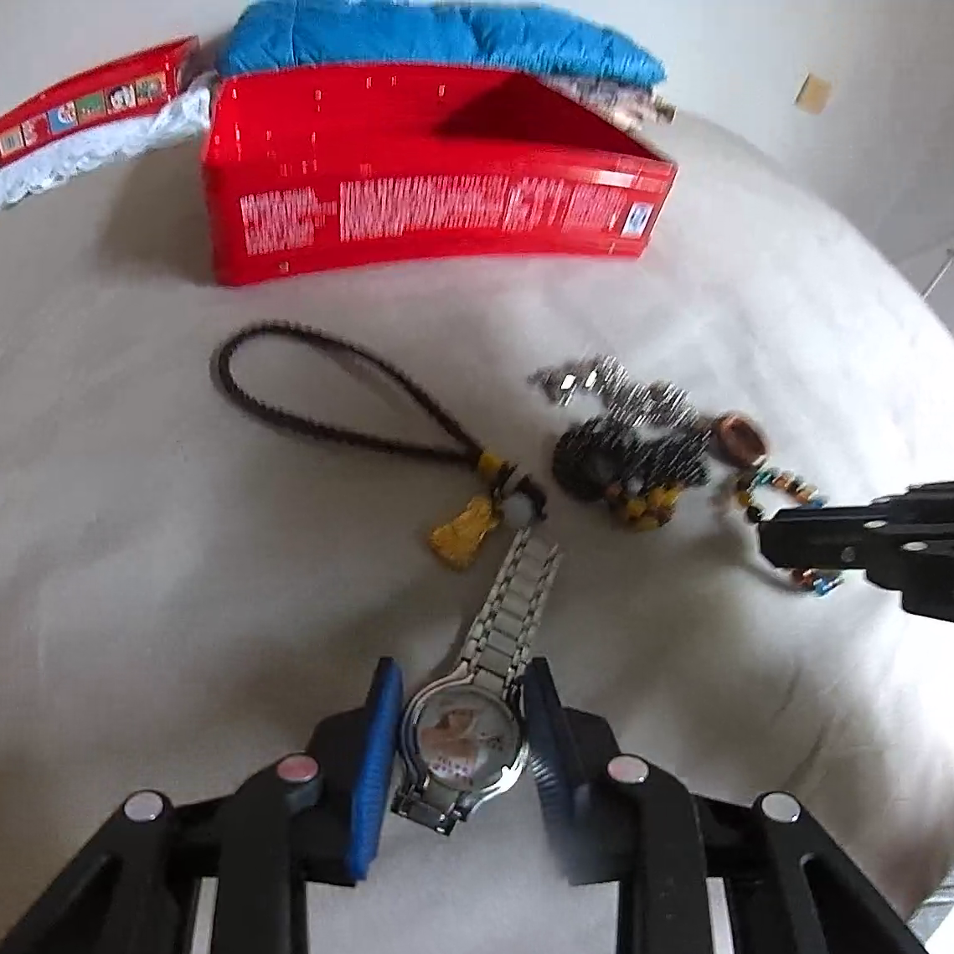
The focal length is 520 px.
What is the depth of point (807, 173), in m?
0.751
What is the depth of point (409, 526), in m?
0.166
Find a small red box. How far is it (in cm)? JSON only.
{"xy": [337, 164], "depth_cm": 16.9}
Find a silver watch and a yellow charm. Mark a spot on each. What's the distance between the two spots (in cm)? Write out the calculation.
Silver watch: pixel (462, 731), depth ≈ 11.9 cm
Yellow charm: pixel (458, 538), depth ≈ 16.2 cm
Offset in the image plane ≈ 4.7 cm
Depth offset = 16.2 − 11.9 = 4.3 cm
Straight-line distance = √(offset in the image plane² + depth offset²) = √(4.7² + 4.3²) = 6.4 cm
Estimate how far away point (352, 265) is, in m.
0.221
